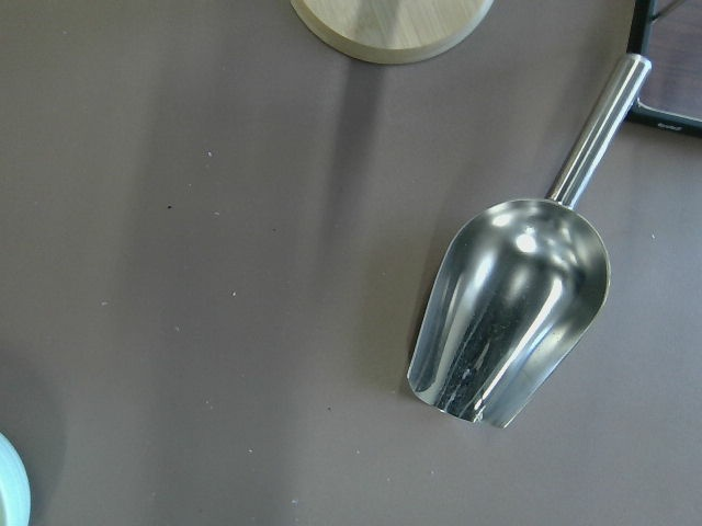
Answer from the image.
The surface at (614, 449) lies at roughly 34.1 centimeters from the camera.
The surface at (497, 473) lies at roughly 33.8 centimeters from the camera.
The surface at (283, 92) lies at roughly 34.0 centimeters from the camera.
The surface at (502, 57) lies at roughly 34.6 centimeters from the camera.
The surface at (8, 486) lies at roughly 27.6 centimeters from the camera.
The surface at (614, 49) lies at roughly 34.9 centimeters from the camera.
